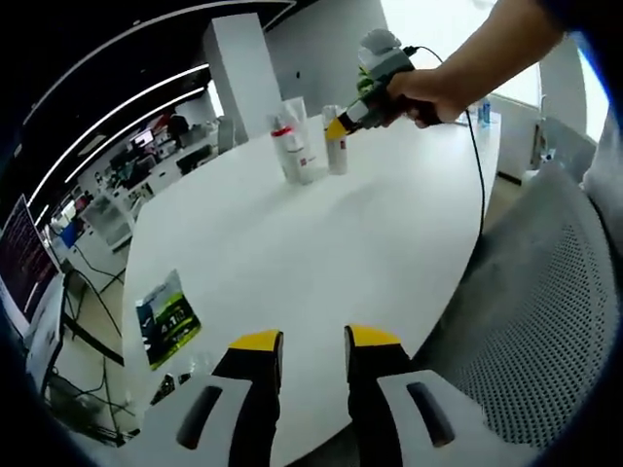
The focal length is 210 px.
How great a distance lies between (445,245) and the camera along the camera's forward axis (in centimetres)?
23.3

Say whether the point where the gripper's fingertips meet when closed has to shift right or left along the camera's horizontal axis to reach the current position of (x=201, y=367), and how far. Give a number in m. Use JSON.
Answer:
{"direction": "left", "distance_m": 0.127}

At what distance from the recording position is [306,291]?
0.772 ft

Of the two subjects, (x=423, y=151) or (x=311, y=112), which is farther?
(x=311, y=112)

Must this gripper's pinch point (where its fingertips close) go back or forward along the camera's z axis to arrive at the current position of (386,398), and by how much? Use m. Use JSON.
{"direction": "back", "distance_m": 0.078}

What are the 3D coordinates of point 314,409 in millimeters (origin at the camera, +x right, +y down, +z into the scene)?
(0, 153, 131)

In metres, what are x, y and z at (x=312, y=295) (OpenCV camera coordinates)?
(-0.002, 0.071, 0.229)

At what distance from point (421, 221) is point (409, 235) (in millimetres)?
40

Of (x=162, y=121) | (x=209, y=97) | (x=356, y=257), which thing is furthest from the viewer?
(x=209, y=97)

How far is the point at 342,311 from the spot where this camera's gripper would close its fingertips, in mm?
92

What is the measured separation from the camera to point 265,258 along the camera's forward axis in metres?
0.29

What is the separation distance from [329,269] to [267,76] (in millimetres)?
3190

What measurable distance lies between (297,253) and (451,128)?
2.653ft

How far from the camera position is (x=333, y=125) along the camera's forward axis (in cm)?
27.3

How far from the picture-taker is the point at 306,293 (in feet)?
0.76

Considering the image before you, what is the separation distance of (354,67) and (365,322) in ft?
9.90

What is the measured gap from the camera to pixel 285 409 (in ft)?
0.44

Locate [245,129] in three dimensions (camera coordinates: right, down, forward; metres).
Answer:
(-0.970, -1.450, 2.520)

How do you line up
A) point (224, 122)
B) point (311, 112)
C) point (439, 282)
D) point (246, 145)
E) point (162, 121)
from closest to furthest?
1. point (439, 282)
2. point (246, 145)
3. point (224, 122)
4. point (311, 112)
5. point (162, 121)

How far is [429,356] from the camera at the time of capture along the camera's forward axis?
0.467 feet

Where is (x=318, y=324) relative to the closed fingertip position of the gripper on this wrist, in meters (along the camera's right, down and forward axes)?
(0.006, 0.044, 0.075)

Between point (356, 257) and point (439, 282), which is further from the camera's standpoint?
point (356, 257)

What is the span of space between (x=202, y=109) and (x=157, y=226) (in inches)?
222.60

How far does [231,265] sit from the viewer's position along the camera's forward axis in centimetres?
29.8

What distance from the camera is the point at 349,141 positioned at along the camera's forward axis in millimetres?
637

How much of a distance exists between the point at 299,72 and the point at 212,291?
360.9 cm

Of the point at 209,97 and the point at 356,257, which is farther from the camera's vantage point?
the point at 209,97
